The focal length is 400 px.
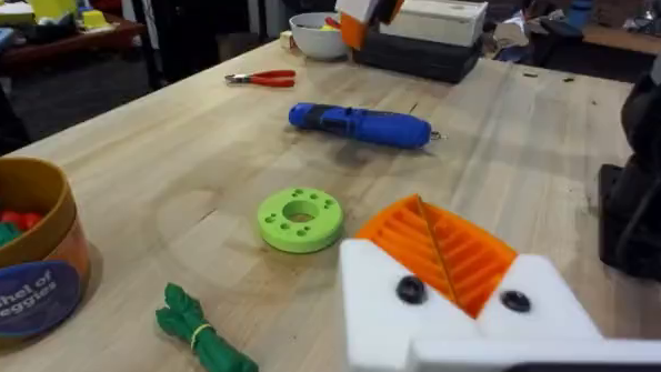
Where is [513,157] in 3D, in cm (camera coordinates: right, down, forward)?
(25.5, -4.0, 57.1)

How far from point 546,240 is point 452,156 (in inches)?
6.99

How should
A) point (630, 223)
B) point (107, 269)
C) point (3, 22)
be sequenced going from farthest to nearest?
point (3, 22) → point (630, 223) → point (107, 269)

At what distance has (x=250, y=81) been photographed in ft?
2.509

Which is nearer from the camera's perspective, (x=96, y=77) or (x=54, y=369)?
(x=54, y=369)

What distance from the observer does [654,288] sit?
15.11 inches

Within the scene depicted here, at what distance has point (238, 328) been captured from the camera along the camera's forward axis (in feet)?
1.076

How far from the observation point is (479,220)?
1.488 ft

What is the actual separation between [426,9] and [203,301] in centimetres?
71.2

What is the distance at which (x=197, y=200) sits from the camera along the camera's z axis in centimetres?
46.6

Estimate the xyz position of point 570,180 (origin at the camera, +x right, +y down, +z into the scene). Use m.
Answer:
(0.309, -0.007, 0.529)

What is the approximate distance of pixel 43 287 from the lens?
293 mm

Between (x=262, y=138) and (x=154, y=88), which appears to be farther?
(x=154, y=88)

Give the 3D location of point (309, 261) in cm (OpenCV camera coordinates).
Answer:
(-2.1, 7.4, 39.2)

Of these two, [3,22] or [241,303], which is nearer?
[241,303]

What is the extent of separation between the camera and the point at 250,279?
1.217ft

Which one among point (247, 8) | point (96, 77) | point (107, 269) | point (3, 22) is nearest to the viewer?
point (107, 269)

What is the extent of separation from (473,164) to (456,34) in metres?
0.367

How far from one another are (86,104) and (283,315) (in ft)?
9.947

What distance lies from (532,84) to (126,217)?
0.757 metres

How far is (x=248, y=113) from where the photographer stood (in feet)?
2.150

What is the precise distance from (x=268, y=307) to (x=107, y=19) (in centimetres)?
156.4

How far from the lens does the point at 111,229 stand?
1.379 feet
